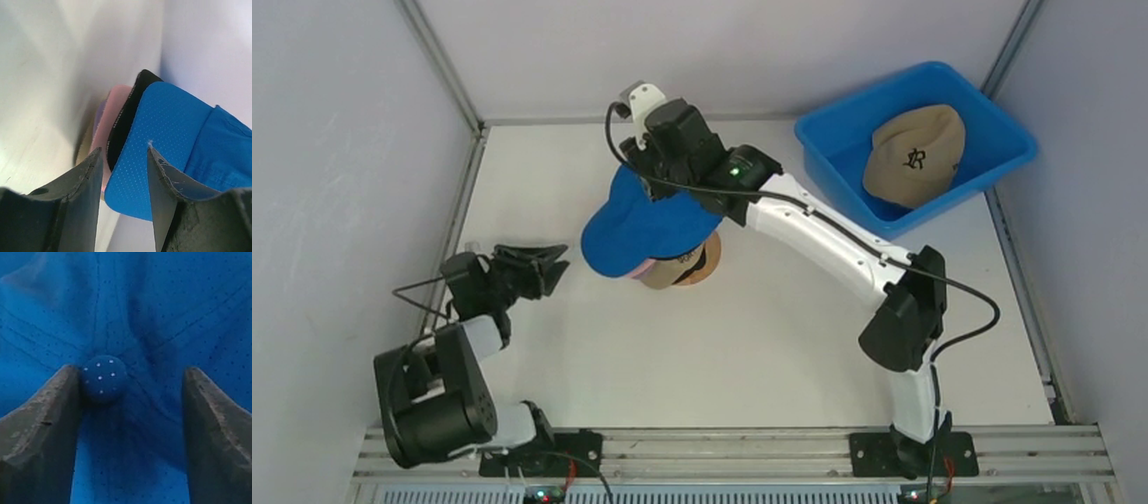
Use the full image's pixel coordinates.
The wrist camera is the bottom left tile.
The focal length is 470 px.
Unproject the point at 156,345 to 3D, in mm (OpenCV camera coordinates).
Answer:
(11, -12, 161)

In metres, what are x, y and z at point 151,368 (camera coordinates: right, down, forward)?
(0.009, -0.004, 0.159)

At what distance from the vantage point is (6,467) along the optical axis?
0.074 m

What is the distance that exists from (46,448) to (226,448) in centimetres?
3.4

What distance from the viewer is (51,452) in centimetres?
9.7

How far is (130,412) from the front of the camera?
0.514ft

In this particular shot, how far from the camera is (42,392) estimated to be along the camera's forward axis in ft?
0.390

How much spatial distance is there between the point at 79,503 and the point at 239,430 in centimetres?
8.2

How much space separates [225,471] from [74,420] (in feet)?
0.183

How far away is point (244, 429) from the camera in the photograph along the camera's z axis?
0.094 m

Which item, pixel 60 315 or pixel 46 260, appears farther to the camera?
pixel 46 260

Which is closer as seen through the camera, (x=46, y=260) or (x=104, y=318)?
(x=104, y=318)

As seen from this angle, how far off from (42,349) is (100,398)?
30 millimetres

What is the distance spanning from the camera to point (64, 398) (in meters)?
0.116

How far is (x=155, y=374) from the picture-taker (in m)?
0.159

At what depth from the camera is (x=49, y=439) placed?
3.72 inches
